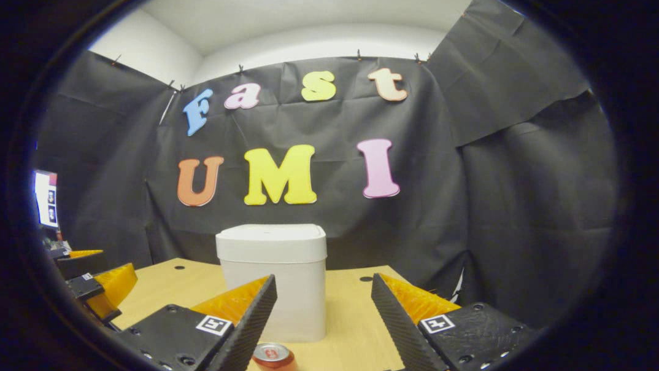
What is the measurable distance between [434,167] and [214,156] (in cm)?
112.8

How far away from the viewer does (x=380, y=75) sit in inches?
36.87

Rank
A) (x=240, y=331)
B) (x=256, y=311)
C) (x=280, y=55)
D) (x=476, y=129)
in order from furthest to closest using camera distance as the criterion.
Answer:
(x=280, y=55) > (x=476, y=129) > (x=256, y=311) > (x=240, y=331)

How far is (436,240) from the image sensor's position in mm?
783

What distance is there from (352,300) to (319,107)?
0.99 m

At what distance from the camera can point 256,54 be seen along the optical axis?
1238mm

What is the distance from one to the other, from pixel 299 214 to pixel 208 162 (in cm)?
59.9

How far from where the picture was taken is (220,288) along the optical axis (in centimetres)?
54.6

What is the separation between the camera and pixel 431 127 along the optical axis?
856 mm

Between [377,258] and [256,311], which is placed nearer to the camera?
[256,311]

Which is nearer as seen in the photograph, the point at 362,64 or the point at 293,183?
the point at 293,183

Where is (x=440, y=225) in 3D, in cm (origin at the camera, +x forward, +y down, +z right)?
(78.9, 20.8, 52.1)

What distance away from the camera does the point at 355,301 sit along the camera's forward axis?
1.718ft

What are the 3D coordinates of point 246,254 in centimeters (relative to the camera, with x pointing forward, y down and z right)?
(29.3, 13.3, -14.2)

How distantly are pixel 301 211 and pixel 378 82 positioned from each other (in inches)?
35.23

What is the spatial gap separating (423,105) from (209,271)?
1418mm

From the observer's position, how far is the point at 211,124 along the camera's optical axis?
94.4 cm

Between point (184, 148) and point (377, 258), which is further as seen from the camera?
point (184, 148)

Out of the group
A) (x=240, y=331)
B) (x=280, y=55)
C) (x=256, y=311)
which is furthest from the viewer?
(x=280, y=55)

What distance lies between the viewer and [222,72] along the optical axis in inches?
43.95

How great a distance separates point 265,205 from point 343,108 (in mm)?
679

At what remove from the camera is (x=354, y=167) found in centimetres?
87.2

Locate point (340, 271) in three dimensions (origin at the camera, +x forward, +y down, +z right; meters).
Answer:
(0.806, 0.443, 0.054)
